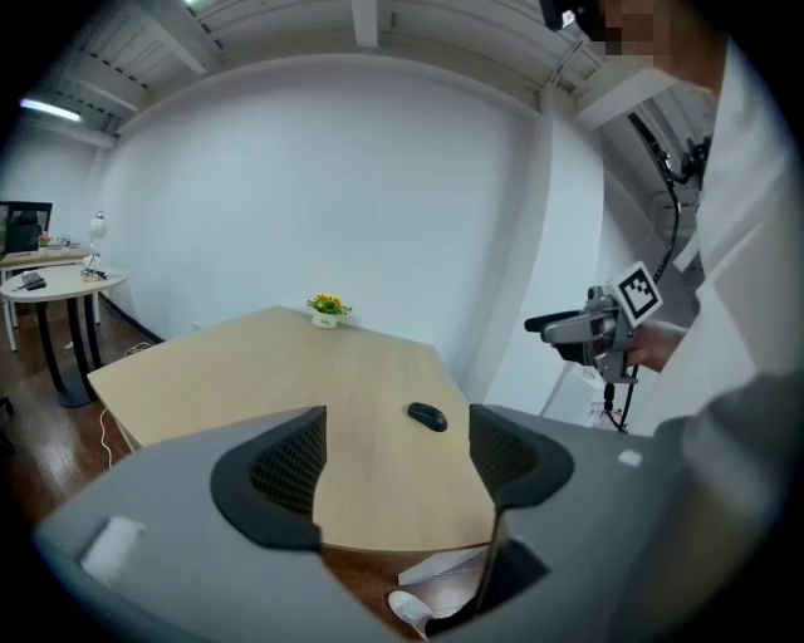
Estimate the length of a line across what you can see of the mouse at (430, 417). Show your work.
Real size ≈ 11.6 cm
Edges: (408, 406), (448, 426)
Size in the image = √((448 − 408)² + (426 − 406)²) = 45 px
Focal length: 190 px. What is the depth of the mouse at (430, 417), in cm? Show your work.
Depth = focal length × real size / size in the image = 190 × 11.6 / 45 = 49.0 cm
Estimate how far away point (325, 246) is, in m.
1.035
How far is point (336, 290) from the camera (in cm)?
109.4
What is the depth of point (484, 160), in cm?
95.7
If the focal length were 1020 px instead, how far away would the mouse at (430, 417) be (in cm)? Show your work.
Depth = focal length × real size / size in the image = 1020 × 11.6 / 45 = 262.9 cm
